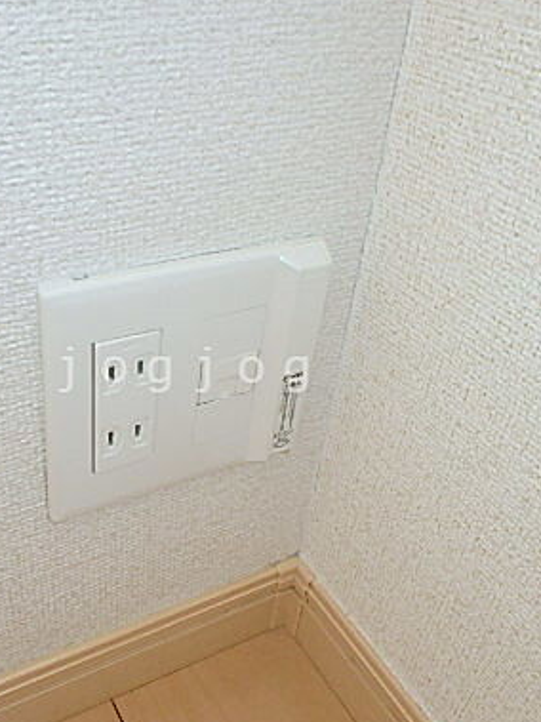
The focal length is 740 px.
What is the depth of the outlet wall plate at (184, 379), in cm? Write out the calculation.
Opposite edges: (37, 320), (323, 320)
Actual span ≈ 12.8 cm
Span in pixels = 323 - 37 = 286 px
Depth = focal length · actual span / span in pixels = 740 · 12.8 / 286 = 33.1 cm
